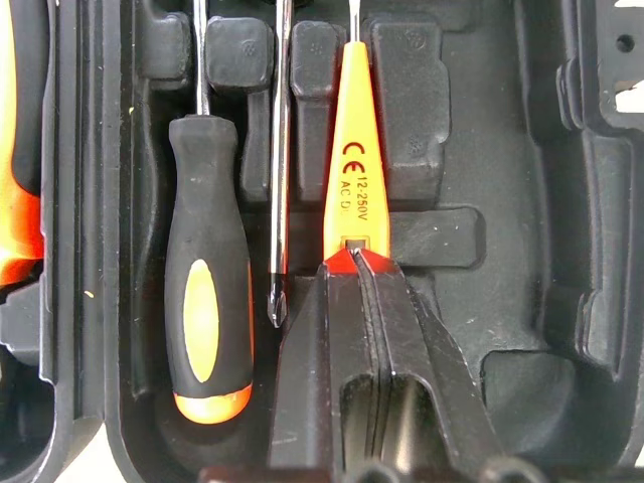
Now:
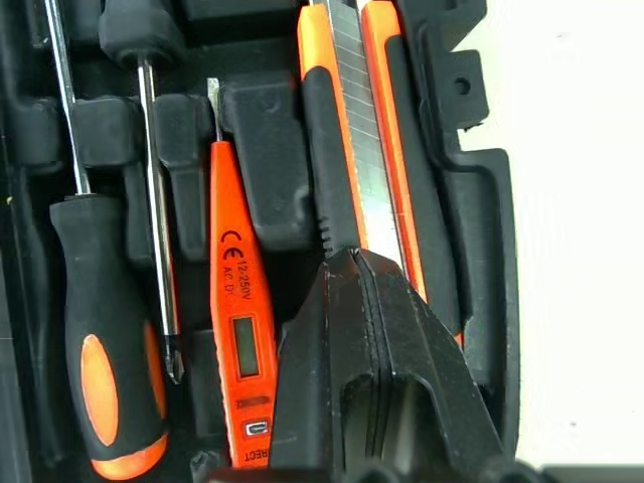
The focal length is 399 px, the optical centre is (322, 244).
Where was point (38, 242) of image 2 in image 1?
[153, 158]
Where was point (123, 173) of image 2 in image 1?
[248, 100]
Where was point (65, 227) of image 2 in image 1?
[184, 145]
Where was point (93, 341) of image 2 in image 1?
[201, 267]
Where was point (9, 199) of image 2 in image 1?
[131, 110]
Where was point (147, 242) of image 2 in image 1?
[264, 173]
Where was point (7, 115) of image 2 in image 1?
[140, 23]
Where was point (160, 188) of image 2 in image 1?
[286, 118]
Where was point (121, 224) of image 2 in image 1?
[239, 151]
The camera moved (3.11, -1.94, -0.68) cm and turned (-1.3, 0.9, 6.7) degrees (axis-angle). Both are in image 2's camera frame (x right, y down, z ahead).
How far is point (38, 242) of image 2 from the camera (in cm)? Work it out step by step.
In image 1: (153, 158)
Lens distortion: small
Corrected for the turn = (153, 158) rotated by (1.3, -0.9, -6.7) degrees = (135, 169)
Disparity in x = 135 - 38 = 97 px
Pixels from centre = 135 - 322 = -187 px
Depth = (focal length · move right - pixels from centre · move ahead) / disparity = (399 · 3.11 - (-187) · (-0.68)) / 97 = (1240.89 - 127.16) / 97 = 1113.73 / 97 = 11.5 cm
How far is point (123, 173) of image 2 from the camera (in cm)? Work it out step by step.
In image 1: (248, 100)
Lens distortion: small
Corrected for the turn = (248, 100) rotated by (1.3, -0.9, -6.7) degrees = (224, 99)
Disparity in x = 224 - 123 = 101 px
Pixels from centre = 224 - 322 = -98 px
Depth = (focal length · move right - pixels from centre · move ahead) / disparity = (399 · 3.11 - (-98) · (-0.68)) / 101 = (1240.89 - 66.64) / 101 = 1174.25 / 101 = 11.6 cm
